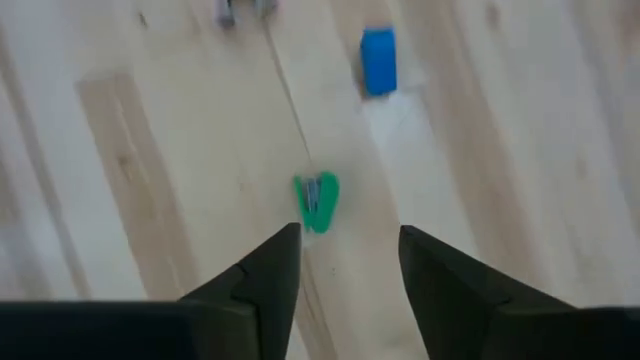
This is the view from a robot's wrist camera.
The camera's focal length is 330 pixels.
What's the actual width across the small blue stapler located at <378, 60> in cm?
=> 2.2 centimetres.
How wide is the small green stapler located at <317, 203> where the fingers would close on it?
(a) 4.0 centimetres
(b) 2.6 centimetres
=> (b)
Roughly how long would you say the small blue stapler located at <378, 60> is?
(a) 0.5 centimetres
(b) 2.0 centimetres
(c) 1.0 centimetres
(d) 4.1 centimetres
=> (d)
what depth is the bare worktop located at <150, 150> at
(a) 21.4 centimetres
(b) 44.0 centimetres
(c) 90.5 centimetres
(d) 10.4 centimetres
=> (a)
